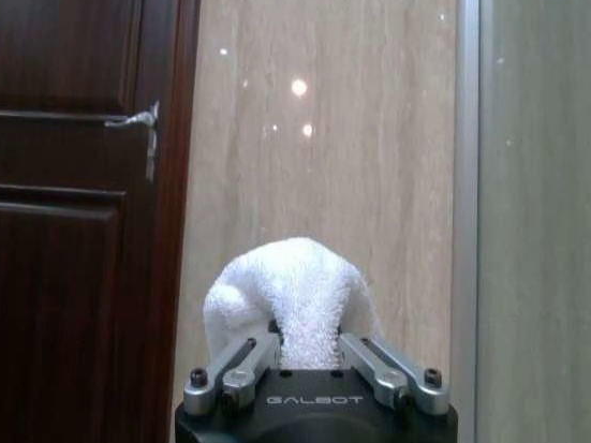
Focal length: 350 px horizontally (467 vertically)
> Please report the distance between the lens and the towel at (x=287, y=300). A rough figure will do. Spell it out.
Nineteen centimetres
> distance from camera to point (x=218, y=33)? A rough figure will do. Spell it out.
Seventy centimetres
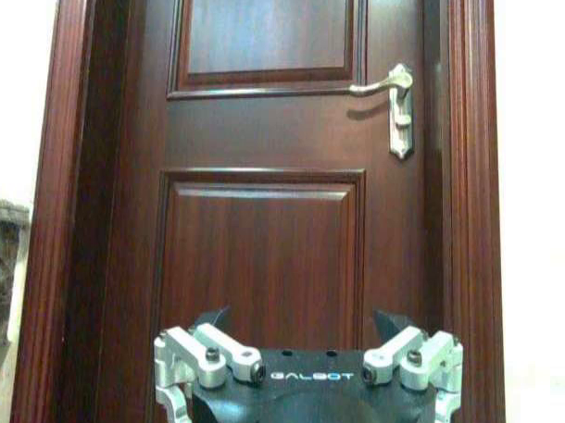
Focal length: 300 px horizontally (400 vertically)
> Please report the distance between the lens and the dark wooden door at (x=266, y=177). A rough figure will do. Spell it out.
Sixty-three centimetres
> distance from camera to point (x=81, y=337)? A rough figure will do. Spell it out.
Sixty-one centimetres
